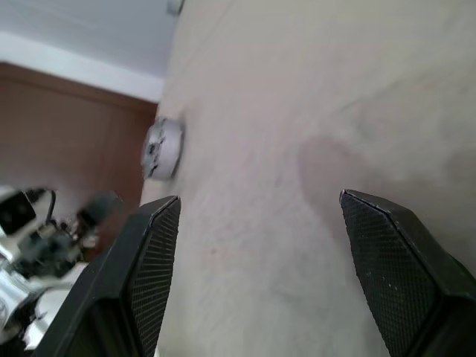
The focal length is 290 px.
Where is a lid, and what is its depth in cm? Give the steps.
Location: (163, 149)
Edge pixels: (143, 146), (180, 152)
Span in pixels = √((180 − 143)² + (152 − 146)²) = 37 px
Actual span ≈ 5.3 cm
Depth = focal length × actual span / span in pixels = 290 × 5.3 / 37 = 41.5 cm
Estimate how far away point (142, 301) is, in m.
0.064
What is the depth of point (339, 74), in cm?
13.6
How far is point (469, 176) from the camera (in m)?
0.078
